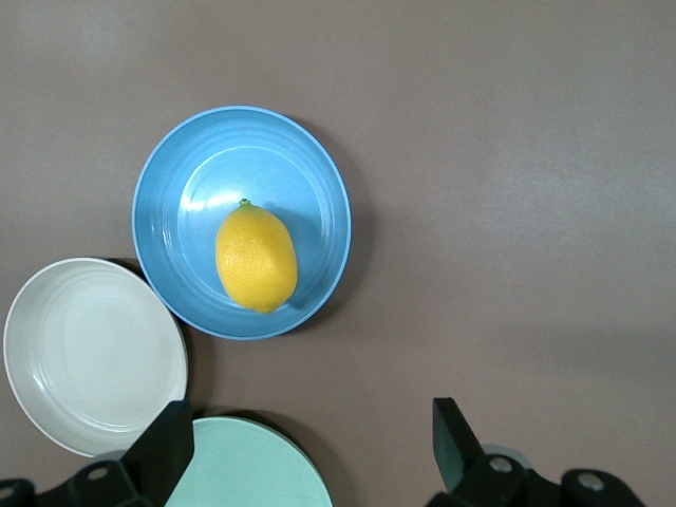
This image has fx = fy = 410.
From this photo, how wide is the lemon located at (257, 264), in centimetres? roughly 7.5 centimetres
